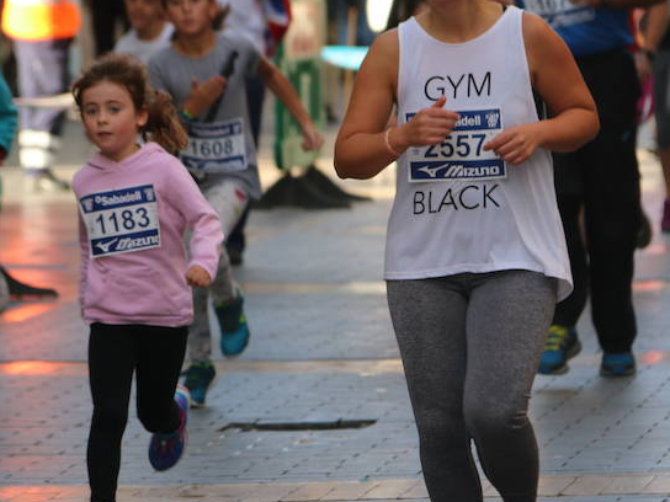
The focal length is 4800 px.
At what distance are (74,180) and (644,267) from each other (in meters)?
11.1

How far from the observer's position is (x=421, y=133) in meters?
10.6

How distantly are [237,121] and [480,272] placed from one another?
8.15 meters

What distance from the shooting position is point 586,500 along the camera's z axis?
1392 centimetres

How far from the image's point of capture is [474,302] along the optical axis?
1097 cm

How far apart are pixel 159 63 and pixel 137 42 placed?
3.81m

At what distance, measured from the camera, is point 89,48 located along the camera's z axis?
5231 centimetres

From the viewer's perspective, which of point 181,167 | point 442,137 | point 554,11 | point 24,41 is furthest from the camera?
point 24,41

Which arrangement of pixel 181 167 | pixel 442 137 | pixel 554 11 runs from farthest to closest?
pixel 554 11
pixel 181 167
pixel 442 137

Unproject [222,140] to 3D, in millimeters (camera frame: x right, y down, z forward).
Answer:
(-446, -436, 18964)

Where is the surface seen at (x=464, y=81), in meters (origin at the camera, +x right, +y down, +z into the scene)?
(0.30, -0.39, 11.07)

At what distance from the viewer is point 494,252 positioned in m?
10.9

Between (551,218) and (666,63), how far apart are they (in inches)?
743

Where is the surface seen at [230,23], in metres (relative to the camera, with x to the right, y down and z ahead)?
(-0.61, -1.33, 28.12)

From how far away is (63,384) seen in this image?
63.0ft

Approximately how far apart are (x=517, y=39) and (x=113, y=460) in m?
2.62

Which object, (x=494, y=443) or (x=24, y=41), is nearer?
(x=494, y=443)

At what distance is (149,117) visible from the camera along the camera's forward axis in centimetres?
1458

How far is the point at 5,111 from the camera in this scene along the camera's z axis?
19546mm

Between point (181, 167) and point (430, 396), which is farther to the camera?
point (181, 167)

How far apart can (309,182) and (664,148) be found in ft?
16.6

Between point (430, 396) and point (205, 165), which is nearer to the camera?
point (430, 396)

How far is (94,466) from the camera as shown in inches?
521
